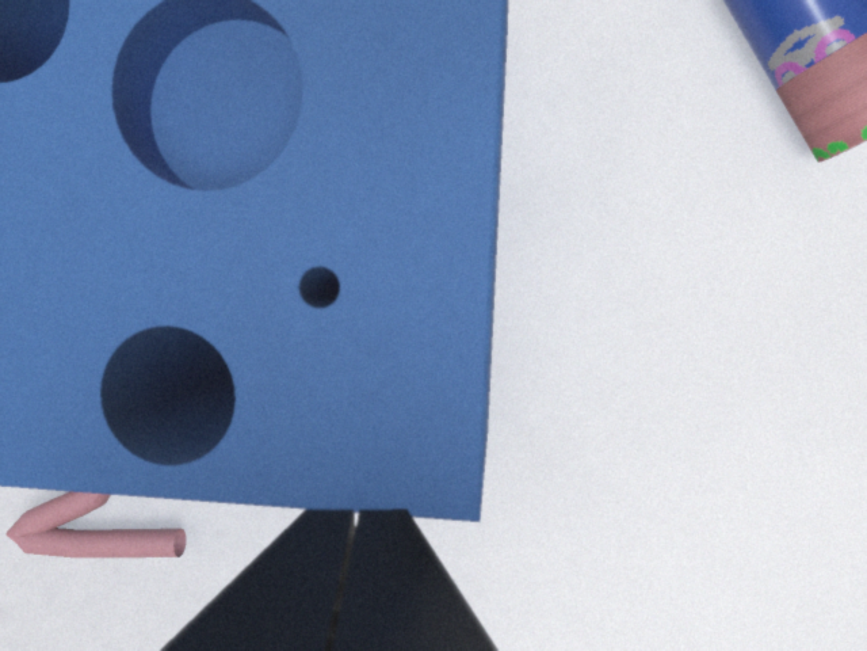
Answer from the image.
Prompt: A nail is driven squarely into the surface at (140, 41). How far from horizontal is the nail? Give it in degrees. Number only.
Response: 0

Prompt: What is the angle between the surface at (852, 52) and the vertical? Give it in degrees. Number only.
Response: 81

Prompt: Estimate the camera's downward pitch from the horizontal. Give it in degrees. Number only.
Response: 84

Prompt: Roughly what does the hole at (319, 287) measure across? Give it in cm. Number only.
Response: 0.6

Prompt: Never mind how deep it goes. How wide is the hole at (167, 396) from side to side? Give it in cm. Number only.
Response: 2.0

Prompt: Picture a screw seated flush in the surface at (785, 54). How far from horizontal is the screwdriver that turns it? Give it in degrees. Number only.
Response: 29

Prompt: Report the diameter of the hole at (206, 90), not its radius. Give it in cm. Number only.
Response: 2.8

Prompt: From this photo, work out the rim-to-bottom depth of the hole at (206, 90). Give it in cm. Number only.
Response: 1.1

